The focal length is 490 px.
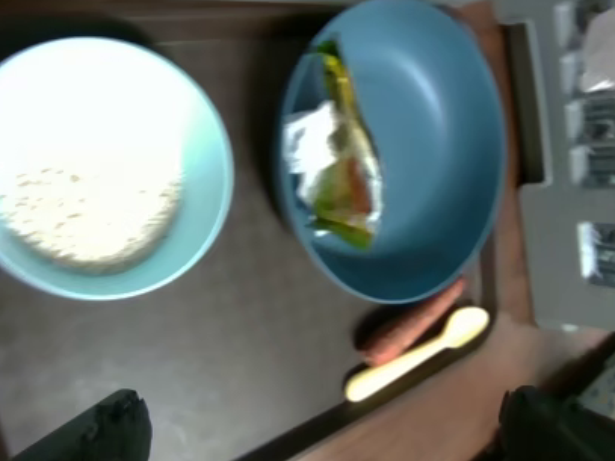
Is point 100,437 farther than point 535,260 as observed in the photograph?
No

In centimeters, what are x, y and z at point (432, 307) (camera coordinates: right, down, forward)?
(10.3, 6.3, 39.8)

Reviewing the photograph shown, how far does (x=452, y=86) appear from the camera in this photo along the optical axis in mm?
374

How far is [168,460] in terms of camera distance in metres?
0.31

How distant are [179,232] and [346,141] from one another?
11.3 cm

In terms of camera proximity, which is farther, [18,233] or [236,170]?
[236,170]

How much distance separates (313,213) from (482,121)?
6.38 inches

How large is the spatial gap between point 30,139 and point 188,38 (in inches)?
4.14

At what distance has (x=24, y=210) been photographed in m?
0.24

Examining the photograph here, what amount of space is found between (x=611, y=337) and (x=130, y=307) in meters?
0.61

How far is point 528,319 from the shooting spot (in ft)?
1.70

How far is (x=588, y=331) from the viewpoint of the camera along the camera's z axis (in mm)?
591

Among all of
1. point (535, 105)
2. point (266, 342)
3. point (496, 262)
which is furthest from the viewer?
point (496, 262)

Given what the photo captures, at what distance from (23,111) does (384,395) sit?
1.052 ft

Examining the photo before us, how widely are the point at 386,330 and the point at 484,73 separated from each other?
20.7 centimetres

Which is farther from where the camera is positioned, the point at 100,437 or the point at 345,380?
the point at 345,380

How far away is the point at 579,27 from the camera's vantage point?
394mm

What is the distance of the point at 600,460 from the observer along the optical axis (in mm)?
63

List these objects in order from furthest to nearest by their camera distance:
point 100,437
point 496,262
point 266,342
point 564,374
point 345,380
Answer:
point 564,374
point 496,262
point 345,380
point 266,342
point 100,437

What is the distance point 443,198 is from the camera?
1.309ft

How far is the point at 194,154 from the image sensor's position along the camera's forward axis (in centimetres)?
27.6

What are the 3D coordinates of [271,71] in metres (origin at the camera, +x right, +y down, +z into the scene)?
(-0.023, -0.103, 0.321)

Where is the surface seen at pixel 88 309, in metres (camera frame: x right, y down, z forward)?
(-0.122, 0.044, 0.274)
